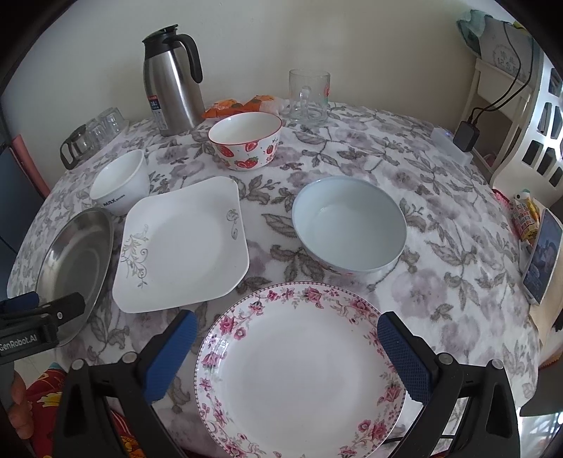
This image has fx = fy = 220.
Question: Based on this photo, what's the distance between point <328, 76> and point <432, 211> in inches?
Answer: 12.0 inches

Question: Depth-wise, which is further back, point <432, 211> or point <361, 190>?
Answer: Point <432, 211>

Question: Looking at this photo, would you say point <328, 76> is nearer to the camera than point <324, 388>? Yes or no?
Answer: No

Question: Order point <321, 234> and point <124, 133> by distance to the camera: which is closest?
Answer: Point <321, 234>

